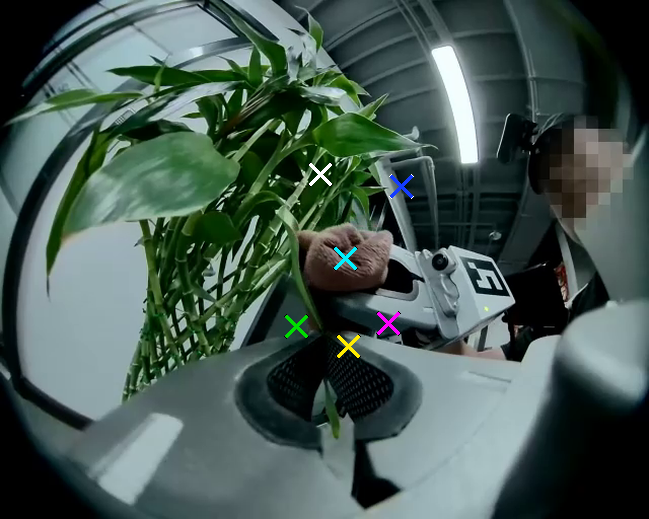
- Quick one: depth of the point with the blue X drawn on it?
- ~2049 mm.
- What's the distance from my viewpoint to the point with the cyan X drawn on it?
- ~77 mm.
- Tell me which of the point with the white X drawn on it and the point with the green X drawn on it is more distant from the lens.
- The point with the green X drawn on it.
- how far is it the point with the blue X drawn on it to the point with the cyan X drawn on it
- ~2517 mm.
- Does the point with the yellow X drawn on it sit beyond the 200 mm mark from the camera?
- No.
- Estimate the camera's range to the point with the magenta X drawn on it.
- ~114 mm.
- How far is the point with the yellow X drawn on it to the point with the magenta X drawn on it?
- ~53 mm.
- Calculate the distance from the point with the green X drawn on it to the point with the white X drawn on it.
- ~844 mm.
